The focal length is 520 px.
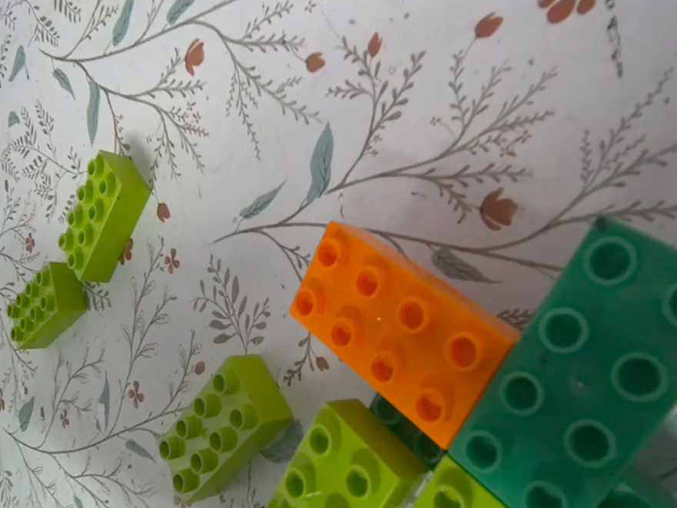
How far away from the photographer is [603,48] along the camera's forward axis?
0.162m

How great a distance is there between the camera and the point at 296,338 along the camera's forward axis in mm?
214

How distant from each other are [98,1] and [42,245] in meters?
0.155

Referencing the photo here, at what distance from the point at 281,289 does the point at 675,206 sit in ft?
0.446

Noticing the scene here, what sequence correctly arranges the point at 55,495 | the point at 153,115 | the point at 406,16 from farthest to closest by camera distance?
the point at 55,495 → the point at 153,115 → the point at 406,16

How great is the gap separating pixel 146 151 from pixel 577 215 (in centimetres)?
22.0

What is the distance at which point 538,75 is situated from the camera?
6.73 inches

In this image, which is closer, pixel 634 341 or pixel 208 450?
pixel 634 341

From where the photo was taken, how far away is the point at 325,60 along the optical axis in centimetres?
21.9

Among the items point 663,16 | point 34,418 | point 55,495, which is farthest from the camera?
point 34,418

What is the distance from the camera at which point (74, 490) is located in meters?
0.307

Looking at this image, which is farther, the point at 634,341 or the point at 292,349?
the point at 292,349

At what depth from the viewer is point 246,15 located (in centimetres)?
24.8

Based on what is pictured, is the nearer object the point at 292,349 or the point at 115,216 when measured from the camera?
the point at 292,349

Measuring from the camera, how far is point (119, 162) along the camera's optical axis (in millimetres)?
281

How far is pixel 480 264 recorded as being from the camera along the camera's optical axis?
0.571 feet

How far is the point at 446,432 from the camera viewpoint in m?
0.133

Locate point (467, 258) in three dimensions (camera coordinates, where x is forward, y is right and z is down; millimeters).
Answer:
(177, 41, 3)

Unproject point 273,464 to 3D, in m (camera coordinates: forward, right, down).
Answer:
(0.213, -0.029, 0.085)

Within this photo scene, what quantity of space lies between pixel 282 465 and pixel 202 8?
0.688ft

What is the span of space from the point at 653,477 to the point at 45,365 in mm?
353

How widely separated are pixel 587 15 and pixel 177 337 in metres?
0.207

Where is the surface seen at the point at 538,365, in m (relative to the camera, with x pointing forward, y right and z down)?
(0.119, 0.043, 0.024)
